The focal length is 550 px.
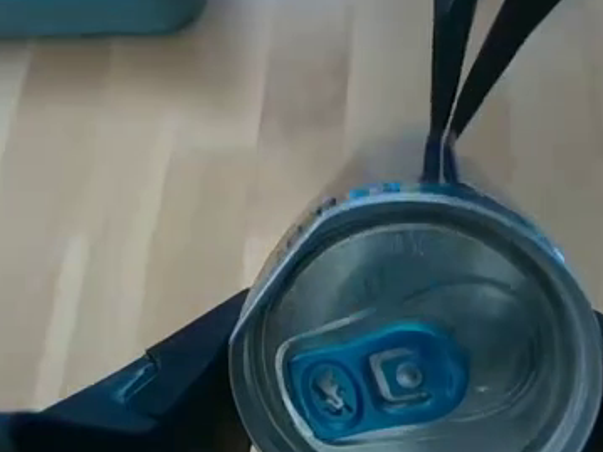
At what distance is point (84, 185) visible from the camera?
0.30 meters

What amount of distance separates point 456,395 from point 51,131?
0.29 meters

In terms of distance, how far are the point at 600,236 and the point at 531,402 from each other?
232mm

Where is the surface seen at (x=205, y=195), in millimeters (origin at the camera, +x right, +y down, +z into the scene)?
(-50, -16, 291)

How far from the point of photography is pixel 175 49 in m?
0.32

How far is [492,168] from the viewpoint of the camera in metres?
0.29

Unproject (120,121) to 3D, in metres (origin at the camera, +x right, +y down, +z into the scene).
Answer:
(-0.101, -0.058, 0.307)

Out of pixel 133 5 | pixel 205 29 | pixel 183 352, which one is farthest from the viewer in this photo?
pixel 205 29

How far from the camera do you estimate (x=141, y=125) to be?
305 millimetres

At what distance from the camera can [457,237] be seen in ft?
0.26

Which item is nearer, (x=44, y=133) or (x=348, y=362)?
(x=348, y=362)

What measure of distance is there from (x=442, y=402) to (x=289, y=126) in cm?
23.9

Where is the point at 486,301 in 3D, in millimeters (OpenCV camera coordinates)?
(27, 11, 79)

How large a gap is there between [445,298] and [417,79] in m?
0.25

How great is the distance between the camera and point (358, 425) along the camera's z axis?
0.08 metres

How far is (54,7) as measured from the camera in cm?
28.8

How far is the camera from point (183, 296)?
27.5cm

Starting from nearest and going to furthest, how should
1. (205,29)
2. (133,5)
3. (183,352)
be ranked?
(183,352) → (133,5) → (205,29)

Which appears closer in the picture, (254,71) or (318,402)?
(318,402)

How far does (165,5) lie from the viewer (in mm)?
292

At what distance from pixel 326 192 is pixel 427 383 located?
0.21m

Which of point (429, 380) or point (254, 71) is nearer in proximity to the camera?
point (429, 380)
